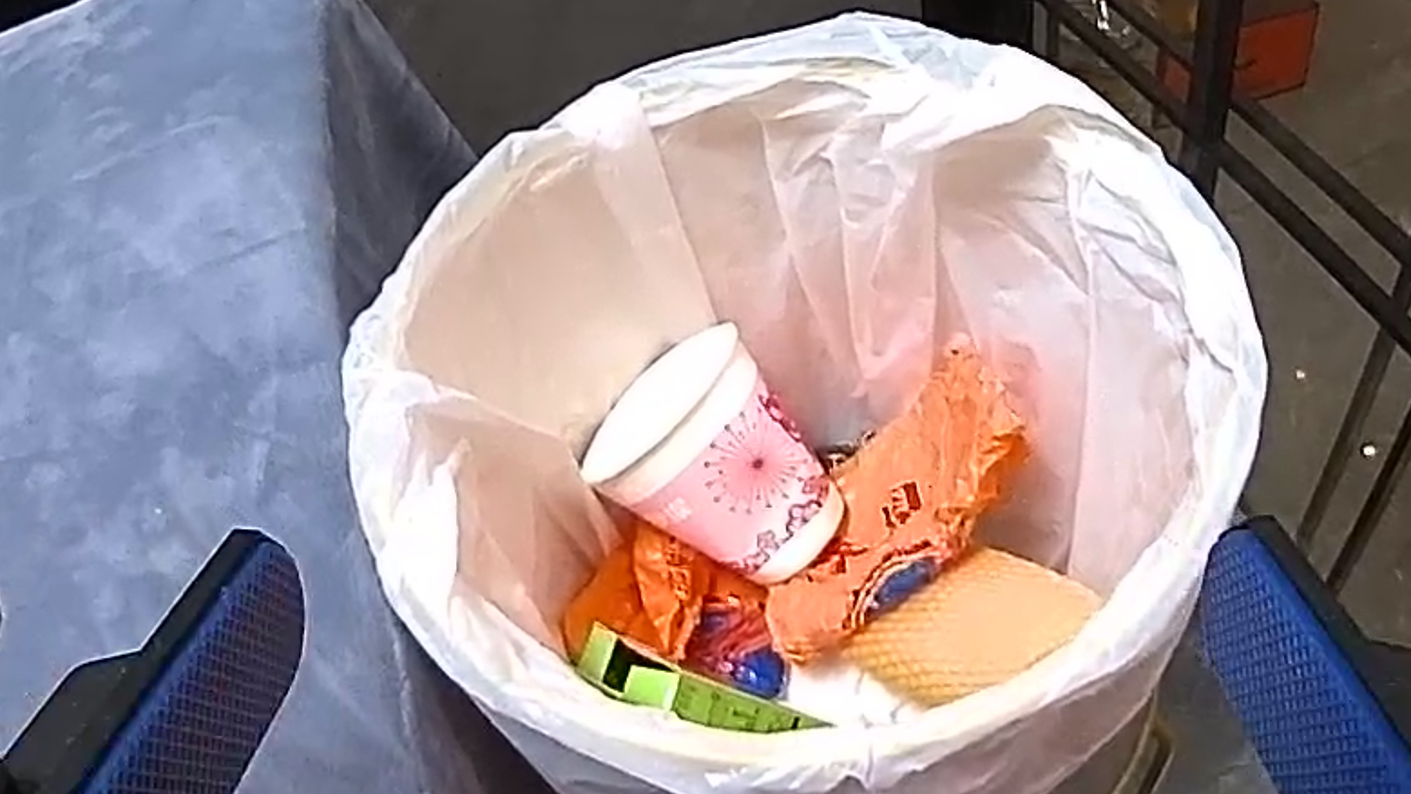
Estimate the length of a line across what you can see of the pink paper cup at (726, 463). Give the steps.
Actual span ≈ 6.7 cm
Endpoints: (639, 520), (789, 423)
Span in the image = √((789 - 639)² + (520 - 423)²) = 179 px
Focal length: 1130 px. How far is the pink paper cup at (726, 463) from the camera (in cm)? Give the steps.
Distance = focal length × actual span / span in the image = 1130 × 6.7 / 179 = 42.3 cm
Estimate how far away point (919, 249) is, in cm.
40.8
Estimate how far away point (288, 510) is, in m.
0.273
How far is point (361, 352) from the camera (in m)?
0.307
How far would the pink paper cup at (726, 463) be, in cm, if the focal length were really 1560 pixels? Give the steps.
Distance = focal length × actual span / span in the image = 1560 × 6.7 / 179 = 58.4 cm
